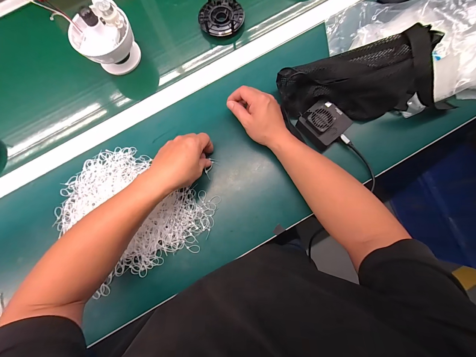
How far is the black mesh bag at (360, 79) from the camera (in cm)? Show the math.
Edges: (277, 74), (444, 36)
Actual size ~ 31.4 cm
Size in the image = sqrt((444 - 277)**2 + (74 - 36)**2) = 171 px
Focal length ~ 210 px
Distance from the camera = focal length * actual size / size in the image = 210 * 31.4 / 171 = 38.6 cm
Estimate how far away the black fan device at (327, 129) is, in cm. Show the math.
Edges: (338, 108), (307, 139)
Actual size ~ 8.4 cm
Size in the image = sqrt((338 - 307)**2 + (139 - 108)**2) = 44 px
Distance from the camera = focal length * actual size / size in the image = 210 * 8.4 / 44 = 40.1 cm
